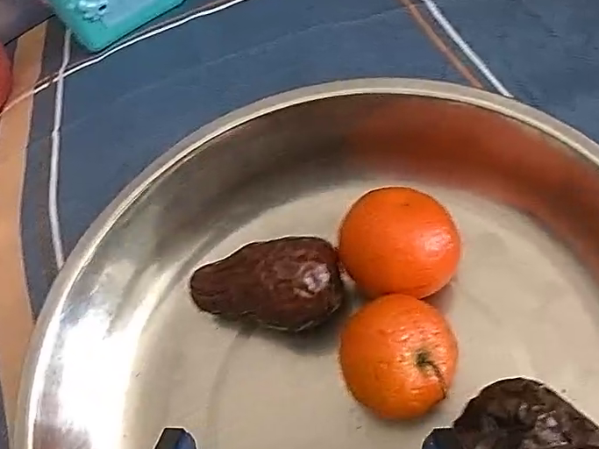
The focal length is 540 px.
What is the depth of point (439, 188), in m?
0.189
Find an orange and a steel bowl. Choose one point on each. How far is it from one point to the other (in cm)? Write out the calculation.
Orange: pixel (396, 352), depth: about 14.9 cm
Steel bowl: pixel (581, 288), depth: about 16.5 cm
Gap in the image plane: about 7.1 cm
Depth gap = 16.5 - 14.9 = 1.6 cm
Distance = sqrt(gap in the image plane^2 + depth gap^2) = sqrt(7.1^2 + 1.6^2) = 7.3 cm
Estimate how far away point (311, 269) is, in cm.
16.4
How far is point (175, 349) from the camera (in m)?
0.195
